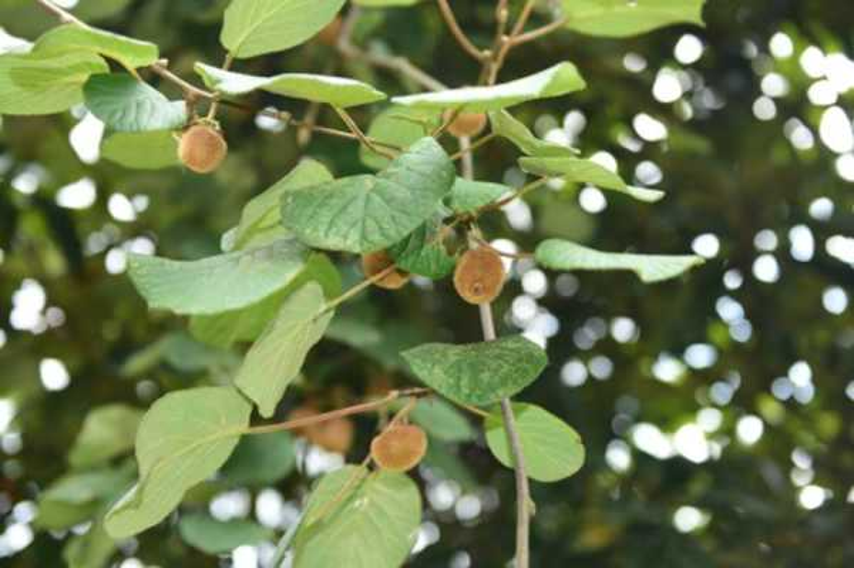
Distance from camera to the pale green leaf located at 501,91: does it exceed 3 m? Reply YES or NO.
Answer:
NO
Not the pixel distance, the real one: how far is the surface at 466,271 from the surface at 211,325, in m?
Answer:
0.32 m
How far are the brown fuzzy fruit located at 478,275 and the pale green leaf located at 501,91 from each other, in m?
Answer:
0.17 m
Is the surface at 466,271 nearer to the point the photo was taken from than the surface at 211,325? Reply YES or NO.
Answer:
YES
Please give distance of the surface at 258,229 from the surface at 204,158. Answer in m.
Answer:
0.12 m
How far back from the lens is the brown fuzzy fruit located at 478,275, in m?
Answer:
1.52 m
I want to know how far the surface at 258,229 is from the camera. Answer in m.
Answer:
1.64 m
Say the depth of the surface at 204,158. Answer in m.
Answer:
1.53 m
